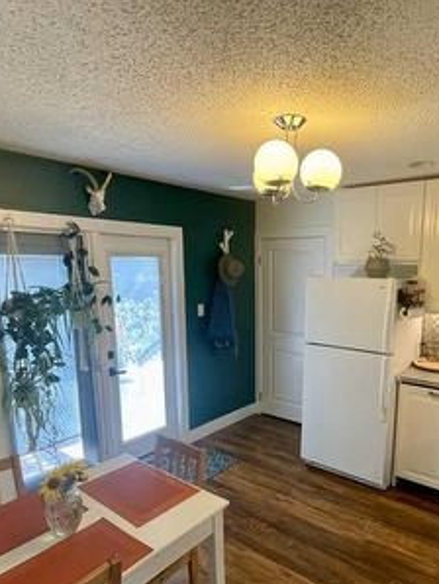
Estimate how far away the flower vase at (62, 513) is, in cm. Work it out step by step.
Edge pixels: (60, 493), (60, 538)
Actual size ≈ 16.4 cm
Size in pixels = 538 − 493 = 45 px
Focal length ≈ 410 px
Depth = focal length × actual size ÷ size in pixels = 410 × 16.4 ÷ 45 = 149.4 cm
